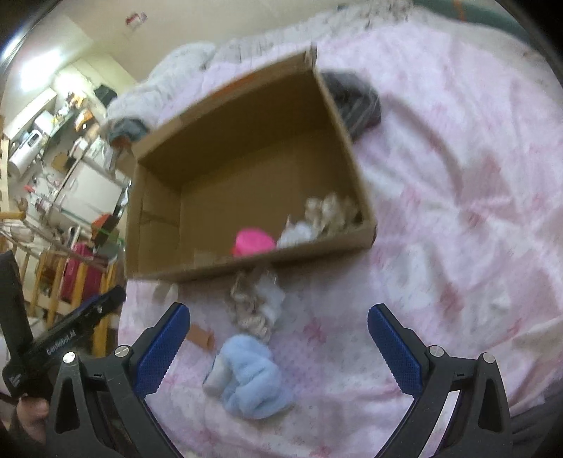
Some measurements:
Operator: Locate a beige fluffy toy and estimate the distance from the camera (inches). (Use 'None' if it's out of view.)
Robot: (252,306), 8 inches
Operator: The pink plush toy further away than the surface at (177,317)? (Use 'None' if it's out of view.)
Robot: yes
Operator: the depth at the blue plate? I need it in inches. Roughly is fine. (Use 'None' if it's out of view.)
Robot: None
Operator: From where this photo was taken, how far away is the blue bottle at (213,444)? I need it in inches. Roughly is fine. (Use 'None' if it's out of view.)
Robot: None
